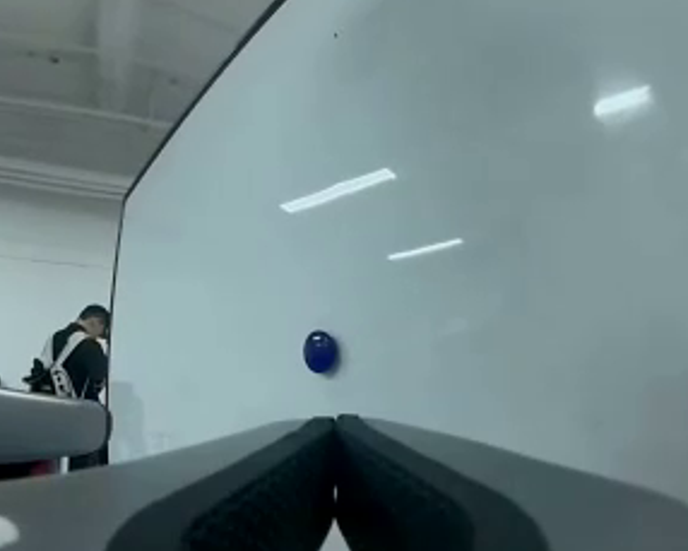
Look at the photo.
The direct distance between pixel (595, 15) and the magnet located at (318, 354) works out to 26.3cm.
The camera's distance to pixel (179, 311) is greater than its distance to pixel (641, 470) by 34.6cm.
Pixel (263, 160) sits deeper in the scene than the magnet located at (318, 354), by 9.7cm.
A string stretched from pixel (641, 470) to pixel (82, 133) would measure 355.0cm.
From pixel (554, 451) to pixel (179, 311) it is 44.7cm.
